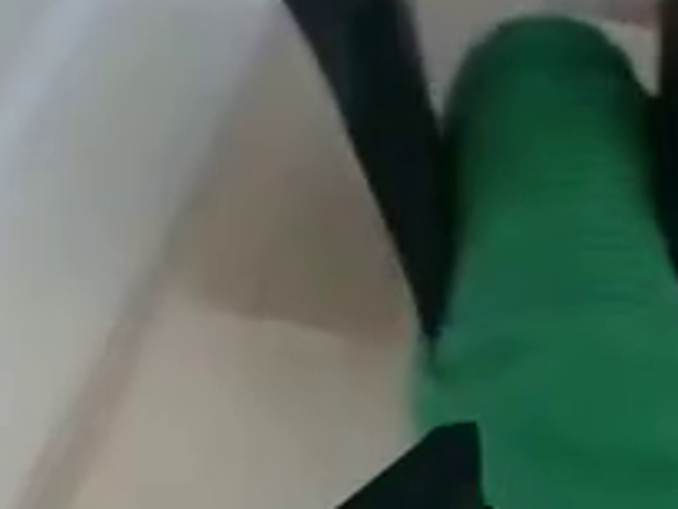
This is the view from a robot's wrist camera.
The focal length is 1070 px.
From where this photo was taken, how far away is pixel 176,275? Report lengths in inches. 7.9 in
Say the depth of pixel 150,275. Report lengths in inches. 7.9 in
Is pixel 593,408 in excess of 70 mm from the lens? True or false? True
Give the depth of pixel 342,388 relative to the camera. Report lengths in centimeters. 18.4 cm
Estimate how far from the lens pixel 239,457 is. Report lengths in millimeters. 179 mm
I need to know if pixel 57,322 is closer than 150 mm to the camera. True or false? False
